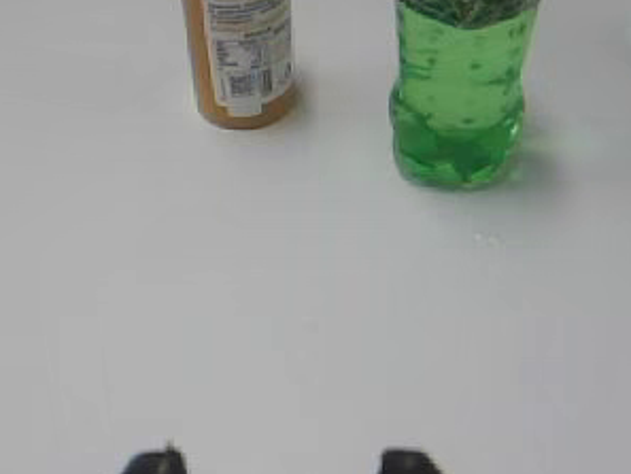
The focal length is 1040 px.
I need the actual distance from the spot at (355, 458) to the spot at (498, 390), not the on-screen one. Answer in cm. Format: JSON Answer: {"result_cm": 6.2}
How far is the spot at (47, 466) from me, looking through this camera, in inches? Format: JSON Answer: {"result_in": 15.2}
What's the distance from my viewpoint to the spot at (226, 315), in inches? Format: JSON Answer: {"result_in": 17.1}
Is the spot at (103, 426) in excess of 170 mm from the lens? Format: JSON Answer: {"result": true}
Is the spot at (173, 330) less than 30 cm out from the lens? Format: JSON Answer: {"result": false}
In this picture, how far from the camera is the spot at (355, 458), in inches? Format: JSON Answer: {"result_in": 15.2}
